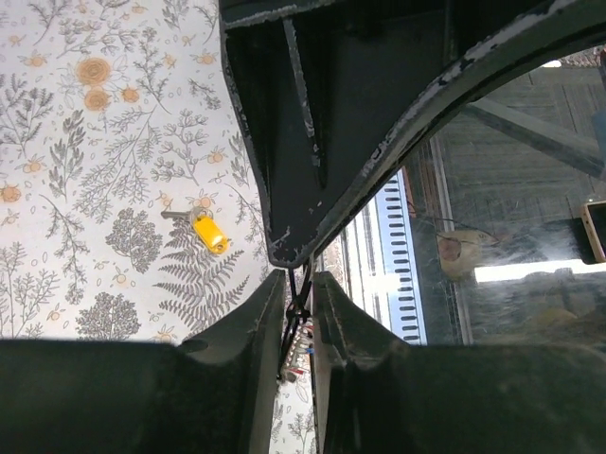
<question>Depth ordering question: the surface at (401, 319) in front of the surface at (237, 372) relative to the camera? (Y/N)</question>
<answer>N</answer>
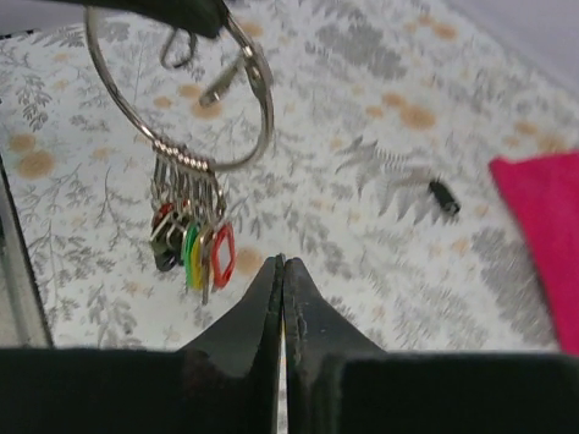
<question>Depth ordering question: the surface at (76, 71) in front of the surface at (17, 261) relative to the camera? (Y/N)</question>
<answer>N</answer>
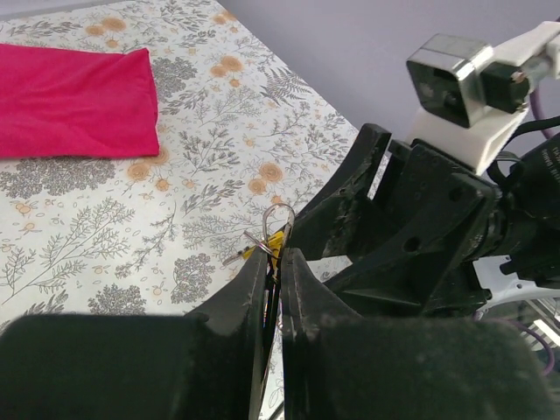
<question>Depth ordering question: the surface at (187, 22) in front of the surface at (447, 106) relative to the camera? (Y/N)</question>
<answer>N</answer>
